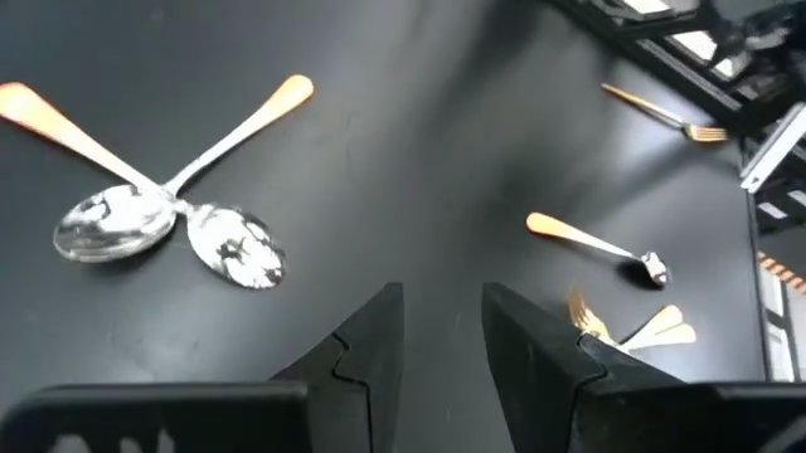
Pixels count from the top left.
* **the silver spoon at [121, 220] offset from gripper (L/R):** left 17 cm
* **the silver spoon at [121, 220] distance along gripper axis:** 11 cm
